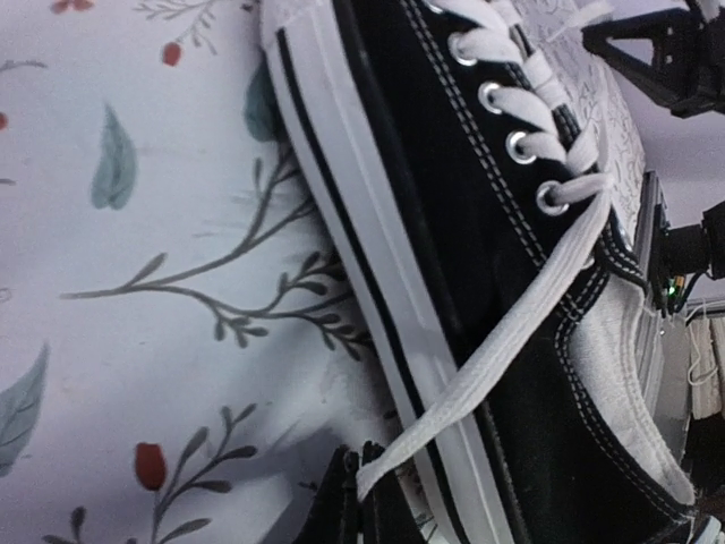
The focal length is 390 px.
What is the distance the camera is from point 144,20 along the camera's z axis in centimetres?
7.9

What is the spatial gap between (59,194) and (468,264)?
9.2 cm

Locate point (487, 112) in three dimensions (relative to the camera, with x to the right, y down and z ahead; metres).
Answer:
(0.031, -0.037, 0.085)

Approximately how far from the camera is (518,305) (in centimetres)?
7.6

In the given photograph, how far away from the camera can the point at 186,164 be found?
83 millimetres

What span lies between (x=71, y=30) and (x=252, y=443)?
11.4 centimetres

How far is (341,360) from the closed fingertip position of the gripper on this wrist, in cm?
2.8

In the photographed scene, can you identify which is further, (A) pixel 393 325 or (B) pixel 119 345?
(A) pixel 393 325

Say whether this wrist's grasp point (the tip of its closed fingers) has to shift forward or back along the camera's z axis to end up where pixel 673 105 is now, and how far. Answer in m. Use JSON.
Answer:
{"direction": "forward", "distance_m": 0.100}

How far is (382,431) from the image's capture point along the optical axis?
0.106 m

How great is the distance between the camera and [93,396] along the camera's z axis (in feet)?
0.209

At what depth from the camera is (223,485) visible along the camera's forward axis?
3.01 inches

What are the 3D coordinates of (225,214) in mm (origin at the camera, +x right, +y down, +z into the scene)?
(-32, -12, 88)

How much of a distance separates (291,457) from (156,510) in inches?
1.42

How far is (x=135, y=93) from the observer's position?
0.252 feet

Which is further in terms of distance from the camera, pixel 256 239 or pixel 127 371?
pixel 256 239

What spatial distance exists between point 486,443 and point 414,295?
0.044 meters

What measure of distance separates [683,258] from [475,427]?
0.468m

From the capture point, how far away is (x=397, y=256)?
0.086 metres

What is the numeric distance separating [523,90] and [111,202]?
10.4cm

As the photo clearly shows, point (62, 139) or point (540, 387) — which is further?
point (540, 387)

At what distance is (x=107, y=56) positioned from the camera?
72 millimetres

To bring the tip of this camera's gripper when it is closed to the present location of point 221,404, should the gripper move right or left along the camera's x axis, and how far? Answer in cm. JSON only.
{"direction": "left", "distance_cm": 3.2}

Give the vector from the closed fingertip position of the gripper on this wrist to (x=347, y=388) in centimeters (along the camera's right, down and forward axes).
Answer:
(-0.4, -1.9, 0.7)

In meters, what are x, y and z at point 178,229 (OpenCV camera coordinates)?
(-0.041, -0.008, 0.081)
